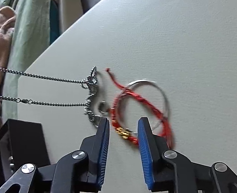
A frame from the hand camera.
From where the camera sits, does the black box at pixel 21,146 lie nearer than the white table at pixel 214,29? no
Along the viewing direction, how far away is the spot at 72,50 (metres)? 0.235 metres
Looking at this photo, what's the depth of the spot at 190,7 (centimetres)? 13.8 centimetres
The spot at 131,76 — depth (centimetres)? 16.7 centimetres
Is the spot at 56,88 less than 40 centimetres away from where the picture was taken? yes
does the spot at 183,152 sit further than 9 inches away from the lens no
